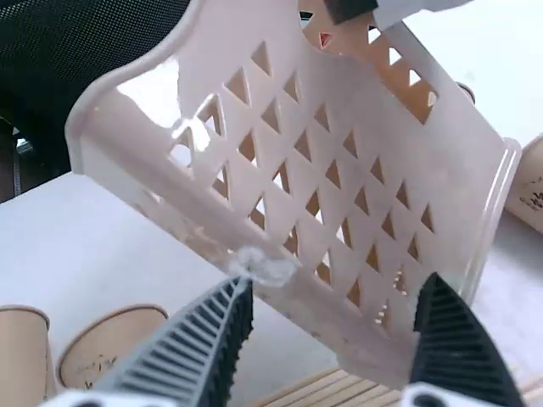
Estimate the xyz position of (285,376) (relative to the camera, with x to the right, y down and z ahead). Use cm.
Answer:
(1.5, 11.7, 25.8)

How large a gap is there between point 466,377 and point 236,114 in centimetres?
11.6

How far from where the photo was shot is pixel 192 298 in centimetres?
30.8

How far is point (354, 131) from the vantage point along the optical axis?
0.529 ft

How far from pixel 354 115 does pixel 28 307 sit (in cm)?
24.8

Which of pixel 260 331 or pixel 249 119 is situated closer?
pixel 249 119

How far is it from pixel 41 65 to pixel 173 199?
0.539 metres

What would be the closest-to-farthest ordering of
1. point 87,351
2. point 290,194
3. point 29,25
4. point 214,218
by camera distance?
point 214,218 < point 290,194 < point 87,351 < point 29,25

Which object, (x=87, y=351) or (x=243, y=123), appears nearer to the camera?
(x=243, y=123)

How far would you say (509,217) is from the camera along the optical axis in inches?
12.11

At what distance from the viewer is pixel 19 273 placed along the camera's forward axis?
349 millimetres

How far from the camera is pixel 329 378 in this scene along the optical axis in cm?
25.5

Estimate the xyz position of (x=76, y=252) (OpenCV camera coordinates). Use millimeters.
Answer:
(-169, 47, 353)

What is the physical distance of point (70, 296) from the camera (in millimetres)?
328

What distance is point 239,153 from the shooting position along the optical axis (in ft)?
0.504

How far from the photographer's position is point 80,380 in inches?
8.50

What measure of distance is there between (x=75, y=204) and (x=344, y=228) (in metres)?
0.305

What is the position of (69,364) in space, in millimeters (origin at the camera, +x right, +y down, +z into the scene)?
(-110, 93, 219)

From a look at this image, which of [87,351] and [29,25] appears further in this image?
[29,25]

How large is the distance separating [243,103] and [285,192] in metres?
0.041

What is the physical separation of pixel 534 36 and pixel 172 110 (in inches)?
17.62

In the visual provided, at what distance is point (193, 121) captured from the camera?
0.143 m

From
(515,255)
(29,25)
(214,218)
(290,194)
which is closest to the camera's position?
(214,218)
